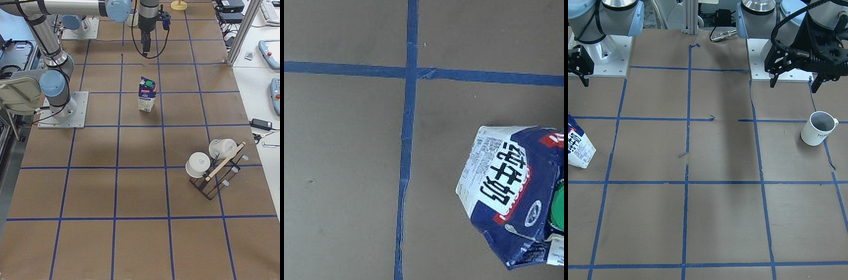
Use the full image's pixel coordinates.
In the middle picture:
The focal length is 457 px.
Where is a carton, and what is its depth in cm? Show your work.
Location: (530, 195)
Edges: (522, 265), (553, 128)
Apparent size = √((553 − 522)² + (265 − 128)²) = 140 px
Real size ≈ 9.0 cm
Depth = focal length × real size / apparent size = 457 × 9.0 / 140 = 29.4 cm
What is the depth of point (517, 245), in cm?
26.7
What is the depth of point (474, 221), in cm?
33.9
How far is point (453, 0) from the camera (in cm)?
41.3
